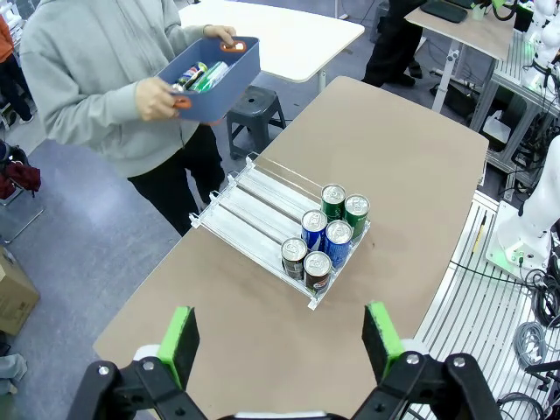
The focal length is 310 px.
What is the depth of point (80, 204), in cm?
200.8
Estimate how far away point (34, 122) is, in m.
2.724
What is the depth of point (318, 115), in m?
0.971
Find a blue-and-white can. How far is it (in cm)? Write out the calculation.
Location: (313, 220)
Edges: (302, 230), (325, 230)
Size in the image = 325 - 302 = 23 px
Real size ≈ 4.4 cm
Depth = focal length × real size / size in the image = 310 × 4.4 / 23 = 59.3 cm
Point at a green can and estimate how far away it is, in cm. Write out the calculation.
Location: (356, 205)
Edges: (345, 217), (367, 217)
Size in the image = 367 - 345 = 22 px
Real size ≈ 4.5 cm
Depth = focal length × real size / size in the image = 310 × 4.5 / 22 = 63.4 cm
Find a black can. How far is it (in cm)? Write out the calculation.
Location: (318, 266)
Edges: (304, 272), (330, 272)
Size in the image = 330 - 304 = 26 px
Real size ≈ 4.8 cm
Depth = focal length × real size / size in the image = 310 × 4.8 / 26 = 57.2 cm
